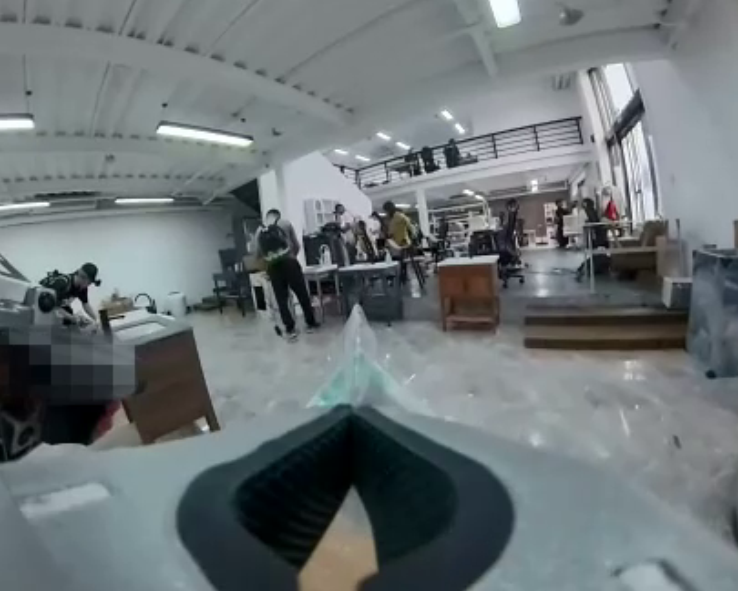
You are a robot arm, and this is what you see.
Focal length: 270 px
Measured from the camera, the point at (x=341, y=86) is 2.57 metres away.
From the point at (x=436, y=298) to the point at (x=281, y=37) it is 3.33 metres.
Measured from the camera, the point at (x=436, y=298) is 3.60 metres away.
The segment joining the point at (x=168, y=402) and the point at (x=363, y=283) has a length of 3.06 metres.
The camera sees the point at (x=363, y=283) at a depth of 4.06 metres.
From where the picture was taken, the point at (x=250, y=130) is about 3.17 metres away.
